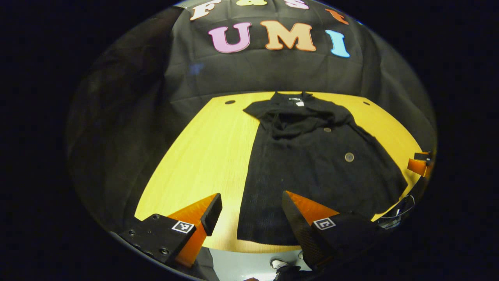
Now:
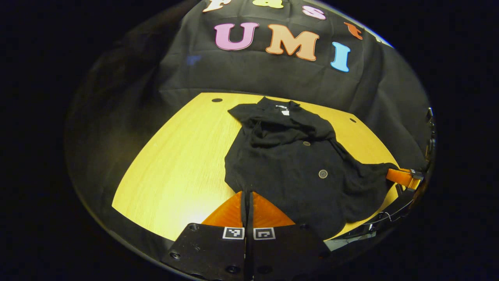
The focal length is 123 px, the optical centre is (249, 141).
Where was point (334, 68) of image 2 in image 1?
[335, 55]
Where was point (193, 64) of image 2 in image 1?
[198, 71]
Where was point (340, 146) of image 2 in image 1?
[360, 128]
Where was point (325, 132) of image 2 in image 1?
[343, 116]
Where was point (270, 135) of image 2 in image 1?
[290, 126]
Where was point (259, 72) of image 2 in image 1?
[264, 69]
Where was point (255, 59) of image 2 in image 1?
[258, 57]
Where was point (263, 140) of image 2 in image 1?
[284, 131]
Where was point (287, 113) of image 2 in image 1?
[302, 104]
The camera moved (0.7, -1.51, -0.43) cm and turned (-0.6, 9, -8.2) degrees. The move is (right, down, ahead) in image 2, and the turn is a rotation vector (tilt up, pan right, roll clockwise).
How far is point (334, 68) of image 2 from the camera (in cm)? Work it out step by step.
Same point in image 1: (335, 55)
Lens distortion: too large to triangulate
Estimated depth ≈ 53.8 cm
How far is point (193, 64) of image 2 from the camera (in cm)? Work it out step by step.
Same point in image 1: (198, 71)
Lens distortion: too large to triangulate
Estimated depth ≈ 63.6 cm
